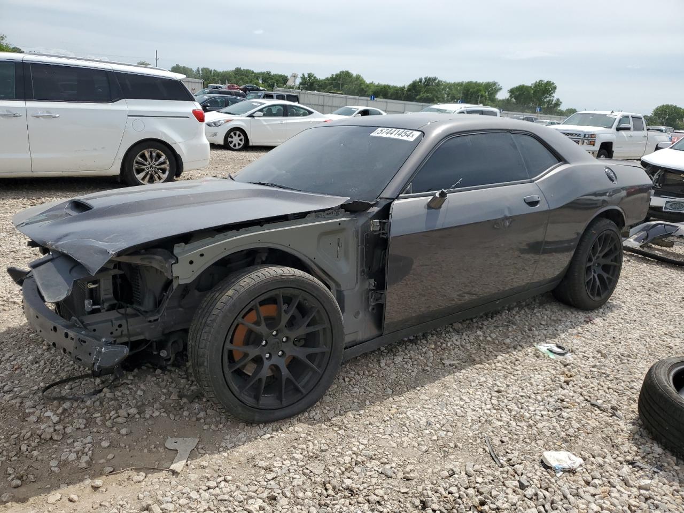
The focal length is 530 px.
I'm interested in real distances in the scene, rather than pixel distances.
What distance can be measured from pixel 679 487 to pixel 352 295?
187 cm

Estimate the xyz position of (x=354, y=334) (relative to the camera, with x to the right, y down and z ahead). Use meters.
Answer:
(0.07, 0.46, 3.12)

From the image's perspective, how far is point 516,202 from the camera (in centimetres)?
369

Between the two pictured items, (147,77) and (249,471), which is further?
(147,77)

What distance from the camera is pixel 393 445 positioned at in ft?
8.92

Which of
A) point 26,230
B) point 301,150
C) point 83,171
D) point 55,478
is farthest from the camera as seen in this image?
point 83,171

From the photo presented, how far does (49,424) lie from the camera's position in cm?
269

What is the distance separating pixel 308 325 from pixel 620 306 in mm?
3360

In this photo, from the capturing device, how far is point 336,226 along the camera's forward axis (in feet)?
9.54

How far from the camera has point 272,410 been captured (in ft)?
9.04

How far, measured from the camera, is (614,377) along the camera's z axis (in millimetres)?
3551

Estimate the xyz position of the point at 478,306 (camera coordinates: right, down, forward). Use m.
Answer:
(0.97, 0.36, 3.76)

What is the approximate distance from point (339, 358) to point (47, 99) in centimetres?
620

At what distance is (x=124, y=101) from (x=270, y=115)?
6990mm

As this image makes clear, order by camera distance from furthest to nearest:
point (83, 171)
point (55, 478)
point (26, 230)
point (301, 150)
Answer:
point (83, 171), point (301, 150), point (26, 230), point (55, 478)

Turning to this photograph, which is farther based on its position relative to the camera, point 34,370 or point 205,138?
point 205,138

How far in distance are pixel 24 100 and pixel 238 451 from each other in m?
6.30

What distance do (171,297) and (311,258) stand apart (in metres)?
0.76

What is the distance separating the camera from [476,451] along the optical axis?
272 cm

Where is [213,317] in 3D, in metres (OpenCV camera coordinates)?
(-0.61, 0.29, 2.50)

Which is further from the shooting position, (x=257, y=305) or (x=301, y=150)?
(x=301, y=150)

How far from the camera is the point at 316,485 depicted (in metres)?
2.41

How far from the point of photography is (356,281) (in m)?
3.06
